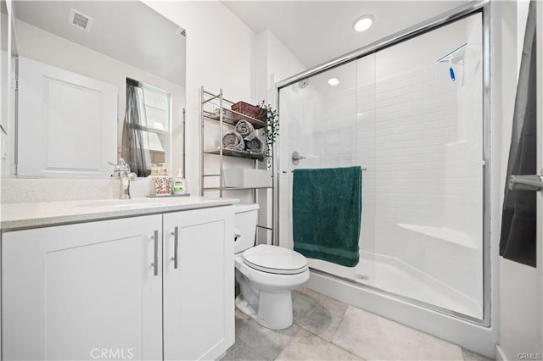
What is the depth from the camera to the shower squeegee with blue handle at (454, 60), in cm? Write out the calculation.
Opposite edges: (439, 63), (467, 43)
Actual size across the view ≈ 26.1 cm
Apparent size = √((467 - 439)² + (63 - 43)²) = 34 px
Focal length ≈ 210 px
Depth = focal length × actual size / apparent size = 210 × 26.1 / 34 = 161.2 cm
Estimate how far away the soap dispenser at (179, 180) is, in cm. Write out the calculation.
Opposite edges: (178, 168), (178, 194)
Actual size across the view ≈ 17.1 cm
Apparent size = 194 - 168 = 26 px
Depth = focal length × actual size / apparent size = 210 × 17.1 / 26 = 138.1 cm
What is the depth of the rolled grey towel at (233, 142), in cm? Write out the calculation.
Opposite edges: (222, 142), (244, 142)
Actual size across the view ≈ 17.8 cm
Apparent size = 244 - 222 = 22 px
Depth = focal length × actual size / apparent size = 210 × 17.8 / 22 = 169.9 cm
